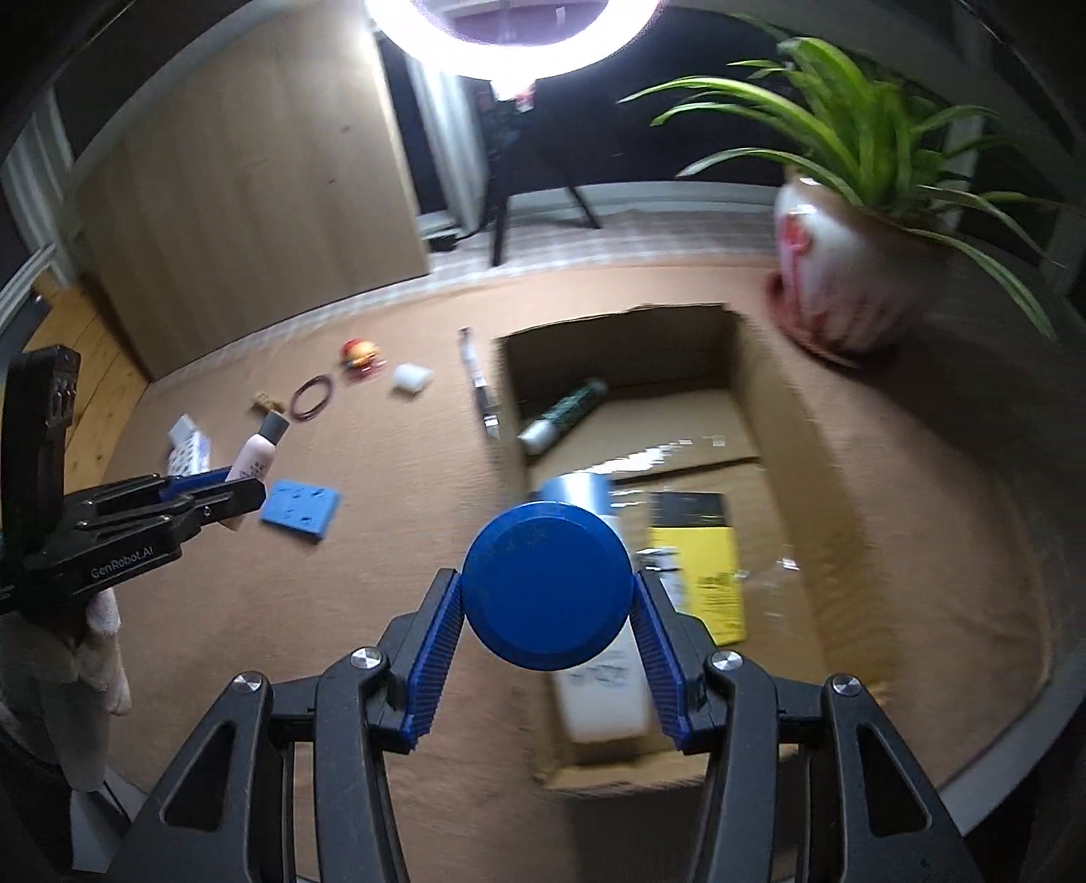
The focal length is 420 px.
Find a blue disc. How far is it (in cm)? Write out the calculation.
Location: (548, 577)
Opposite edges: (487, 646), (607, 525)
Span in pixels = √((607 - 487)² + (646 - 525)²) = 170 px
Real span ≈ 4.7 cm
Distance = focal length · real span / span in pixels = 420 · 4.7 / 170 = 11.6 cm
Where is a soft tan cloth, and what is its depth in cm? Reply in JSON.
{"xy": [273, 602], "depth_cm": 25.1}
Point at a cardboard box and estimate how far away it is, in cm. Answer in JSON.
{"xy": [699, 409], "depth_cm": 28.0}
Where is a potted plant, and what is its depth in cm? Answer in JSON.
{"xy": [865, 243], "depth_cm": 19.2}
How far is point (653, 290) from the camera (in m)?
0.373
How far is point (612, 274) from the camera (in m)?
0.397
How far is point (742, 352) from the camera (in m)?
0.259
